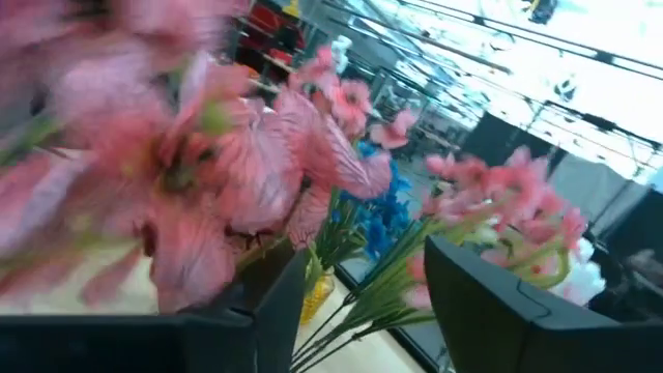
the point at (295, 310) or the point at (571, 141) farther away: the point at (571, 141)
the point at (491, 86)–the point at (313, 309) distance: 3.8 m
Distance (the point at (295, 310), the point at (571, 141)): 3.9 m
